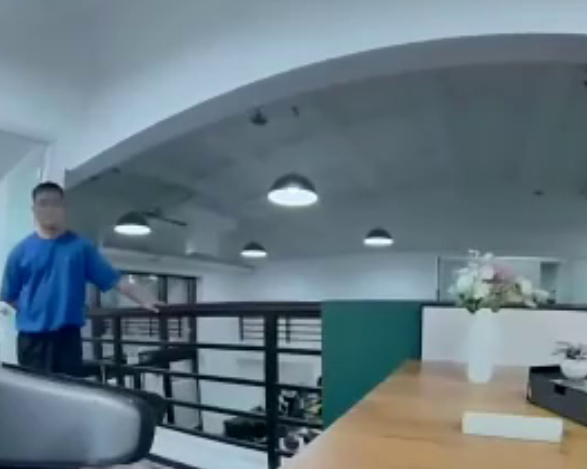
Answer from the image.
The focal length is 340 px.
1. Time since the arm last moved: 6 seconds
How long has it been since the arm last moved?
It has been 6 seconds since the arm last moved.
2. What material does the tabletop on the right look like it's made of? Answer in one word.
Wood
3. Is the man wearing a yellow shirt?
No, it's blue.
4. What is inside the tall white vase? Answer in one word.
Flowers
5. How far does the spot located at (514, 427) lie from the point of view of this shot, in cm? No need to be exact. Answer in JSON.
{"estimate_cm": 39}
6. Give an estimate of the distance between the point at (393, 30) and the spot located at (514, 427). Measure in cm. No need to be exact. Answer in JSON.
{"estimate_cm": 172}
